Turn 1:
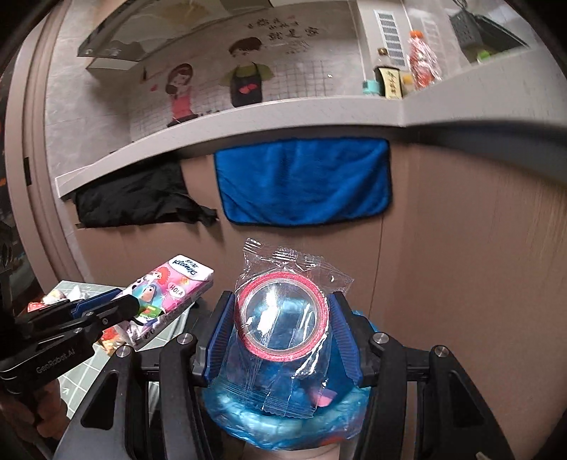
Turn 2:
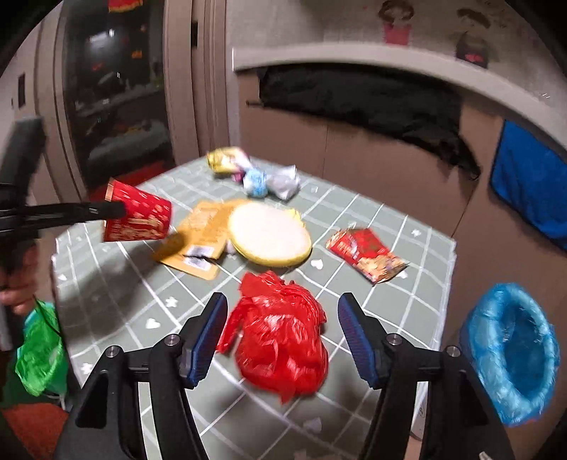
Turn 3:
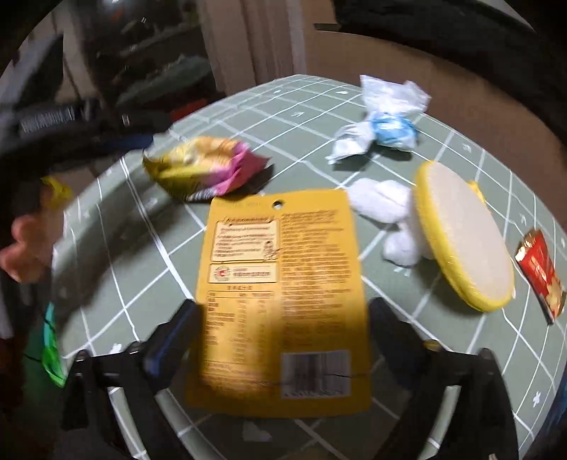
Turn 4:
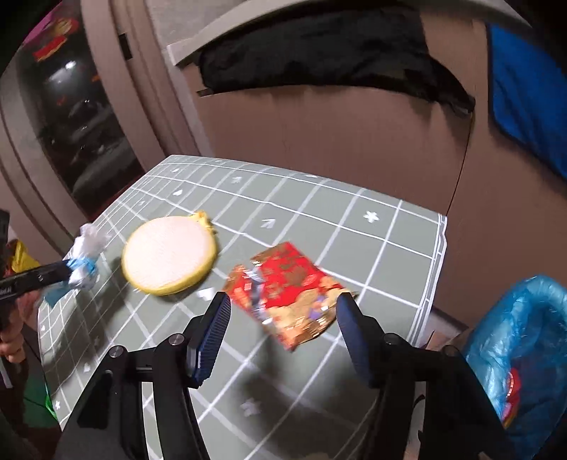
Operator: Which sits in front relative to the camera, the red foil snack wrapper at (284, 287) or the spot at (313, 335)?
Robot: The spot at (313, 335).
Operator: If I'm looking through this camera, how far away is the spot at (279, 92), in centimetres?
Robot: 43.0 centimeters.
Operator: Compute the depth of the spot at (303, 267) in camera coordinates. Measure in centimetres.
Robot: 17.9 centimeters.
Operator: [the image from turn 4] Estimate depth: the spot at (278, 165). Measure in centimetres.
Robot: 63.6 centimeters.
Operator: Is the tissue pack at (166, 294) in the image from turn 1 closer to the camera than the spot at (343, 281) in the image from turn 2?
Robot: Yes.
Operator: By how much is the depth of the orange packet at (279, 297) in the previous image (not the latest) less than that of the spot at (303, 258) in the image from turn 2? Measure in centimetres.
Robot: 13.7 centimeters.
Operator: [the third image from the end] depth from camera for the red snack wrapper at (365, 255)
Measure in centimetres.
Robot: 25.3 centimeters.
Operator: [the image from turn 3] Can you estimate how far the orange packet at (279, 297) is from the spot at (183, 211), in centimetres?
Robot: 10.1 centimeters.
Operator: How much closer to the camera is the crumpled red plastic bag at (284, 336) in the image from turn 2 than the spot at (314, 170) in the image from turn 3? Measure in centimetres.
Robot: 3.0 centimeters.
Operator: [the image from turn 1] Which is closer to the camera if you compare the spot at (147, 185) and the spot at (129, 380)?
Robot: The spot at (129, 380).
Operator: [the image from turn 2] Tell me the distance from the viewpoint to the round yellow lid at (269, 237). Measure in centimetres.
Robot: 24.7 centimeters.
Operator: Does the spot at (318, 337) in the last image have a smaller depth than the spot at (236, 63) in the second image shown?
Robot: Yes.
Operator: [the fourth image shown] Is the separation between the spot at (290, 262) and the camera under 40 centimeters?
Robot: Yes.
